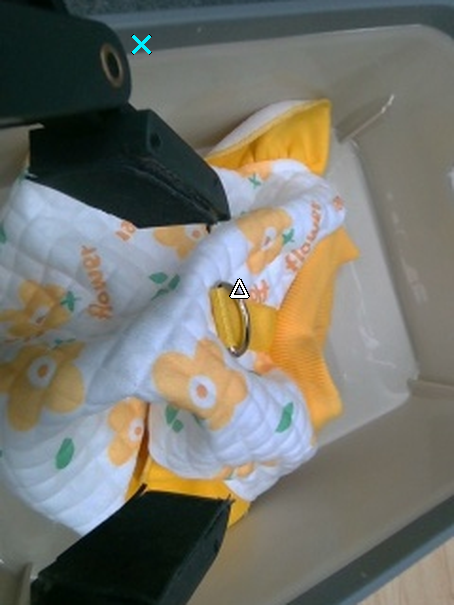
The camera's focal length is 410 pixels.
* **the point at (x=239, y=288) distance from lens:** 0.154 meters.
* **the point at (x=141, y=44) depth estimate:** 0.123 meters.
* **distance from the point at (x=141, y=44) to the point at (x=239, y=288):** 0.083 meters.
